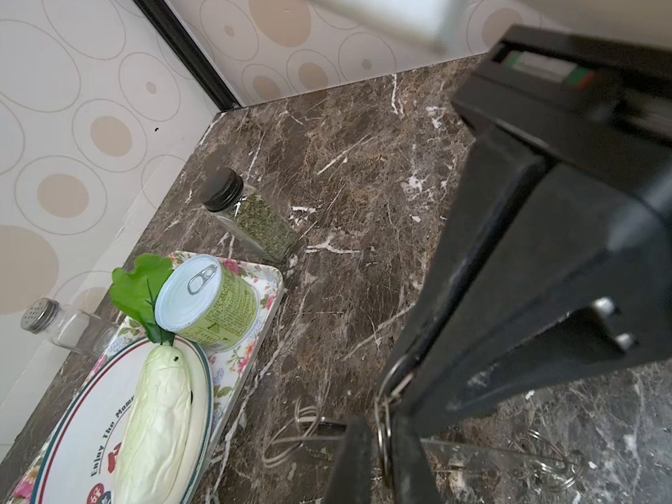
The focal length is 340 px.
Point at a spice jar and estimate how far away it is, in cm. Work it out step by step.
Location: (233, 200)
Edge pixels: (209, 176), (287, 257)
Size in pixels = √((287 - 209)² + (257 - 176)²) = 112 px
True size ≈ 11.5 cm
Distance = focal length · true size / size in pixels = 340 · 11.5 / 112 = 34.9 cm
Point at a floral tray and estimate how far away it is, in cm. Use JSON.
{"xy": [229, 363], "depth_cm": 34.1}
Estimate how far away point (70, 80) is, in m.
0.48
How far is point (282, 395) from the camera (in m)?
0.31
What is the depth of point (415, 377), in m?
0.09
